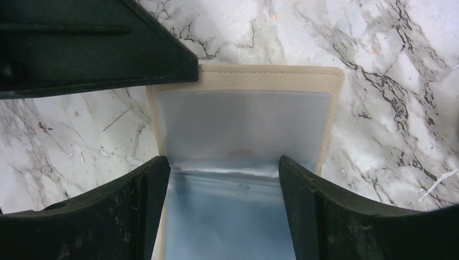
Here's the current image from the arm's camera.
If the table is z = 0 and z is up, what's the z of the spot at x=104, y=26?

7.2 cm

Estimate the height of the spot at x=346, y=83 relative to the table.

0.0 cm

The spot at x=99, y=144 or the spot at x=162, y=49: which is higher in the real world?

The spot at x=162, y=49

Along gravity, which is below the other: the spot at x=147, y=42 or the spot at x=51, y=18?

The spot at x=147, y=42

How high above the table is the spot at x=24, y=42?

8.5 cm

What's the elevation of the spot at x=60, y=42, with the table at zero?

7.9 cm

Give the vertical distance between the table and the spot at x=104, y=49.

7.0 cm

